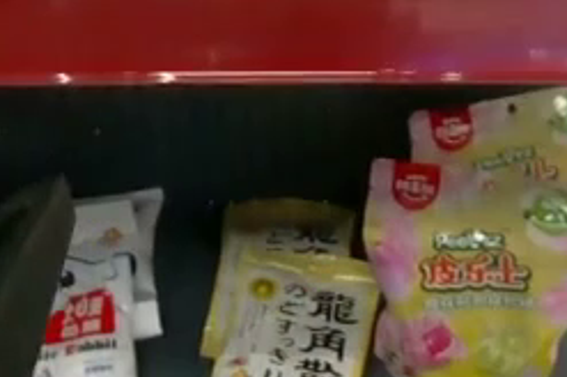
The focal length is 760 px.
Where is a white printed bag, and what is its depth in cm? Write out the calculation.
Position in the image: (304, 355)
Opposite edges: (230, 337), (365, 362)
Size in the image = √((365 − 230)² + (362 − 337)²) = 137 px
Physical size ≈ 11.8 cm
Distance = focal length × physical size / size in the image = 760 × 11.8 / 137 = 65.5 cm
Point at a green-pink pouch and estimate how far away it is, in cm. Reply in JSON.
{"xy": [490, 274], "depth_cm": 56.7}
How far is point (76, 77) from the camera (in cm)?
31.3
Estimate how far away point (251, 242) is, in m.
0.743
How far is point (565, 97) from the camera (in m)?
0.613
